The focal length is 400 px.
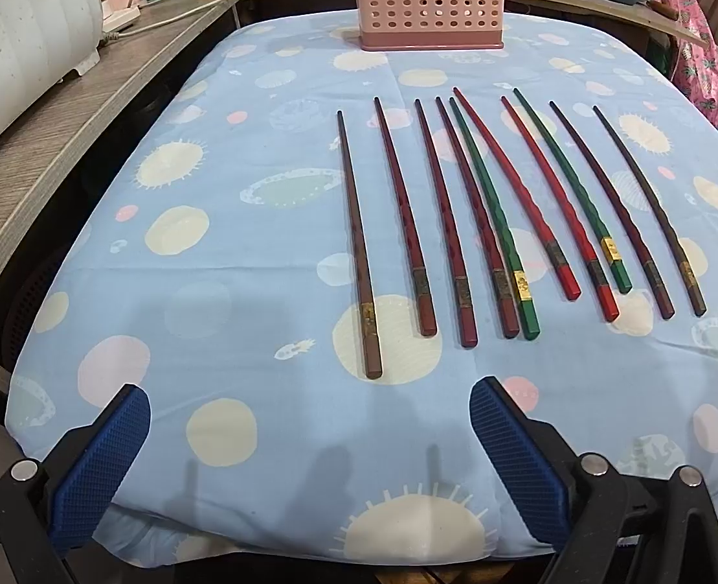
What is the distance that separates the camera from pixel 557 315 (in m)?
0.200

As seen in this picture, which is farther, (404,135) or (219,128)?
(219,128)

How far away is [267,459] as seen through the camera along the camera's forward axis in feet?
0.542

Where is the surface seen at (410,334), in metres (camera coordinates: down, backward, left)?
(0.022, -0.200, -0.026)

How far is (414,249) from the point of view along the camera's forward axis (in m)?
0.228

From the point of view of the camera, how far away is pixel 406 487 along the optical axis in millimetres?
157

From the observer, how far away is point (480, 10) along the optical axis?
14.87 inches

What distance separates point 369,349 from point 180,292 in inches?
4.67

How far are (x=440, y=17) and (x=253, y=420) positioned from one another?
45.8cm

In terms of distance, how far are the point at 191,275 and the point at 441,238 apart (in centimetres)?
15.4

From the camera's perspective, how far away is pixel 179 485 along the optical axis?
0.157 m

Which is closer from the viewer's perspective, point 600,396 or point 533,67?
point 600,396

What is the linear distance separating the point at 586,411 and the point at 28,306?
0.659m

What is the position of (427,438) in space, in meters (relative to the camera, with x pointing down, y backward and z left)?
(0.065, -0.169, -0.032)

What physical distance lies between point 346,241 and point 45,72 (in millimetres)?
356

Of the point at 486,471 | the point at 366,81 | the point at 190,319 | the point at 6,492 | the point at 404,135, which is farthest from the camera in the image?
the point at 366,81

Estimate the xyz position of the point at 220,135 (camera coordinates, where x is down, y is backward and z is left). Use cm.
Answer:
(-14.0, -32.0, 12.1)

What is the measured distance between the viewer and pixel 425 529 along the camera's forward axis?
147 mm

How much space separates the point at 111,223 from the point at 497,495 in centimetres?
31.0

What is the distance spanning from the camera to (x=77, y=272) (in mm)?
234

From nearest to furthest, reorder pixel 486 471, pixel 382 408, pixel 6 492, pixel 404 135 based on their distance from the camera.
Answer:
pixel 6 492 < pixel 486 471 < pixel 382 408 < pixel 404 135

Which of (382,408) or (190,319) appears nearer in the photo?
(382,408)

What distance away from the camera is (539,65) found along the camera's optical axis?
383 millimetres
